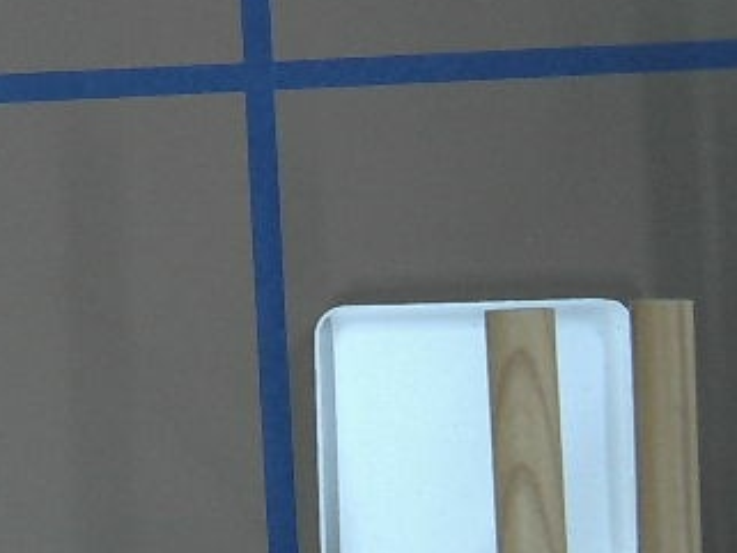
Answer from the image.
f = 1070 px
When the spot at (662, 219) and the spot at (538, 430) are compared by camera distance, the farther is the spot at (662, 219).
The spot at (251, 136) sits 36.4 centimeters from the camera.
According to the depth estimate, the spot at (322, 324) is 36.1 centimeters from the camera.
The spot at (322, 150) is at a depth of 36.7 centimeters.
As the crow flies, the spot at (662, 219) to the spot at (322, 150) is 11.9 centimeters.
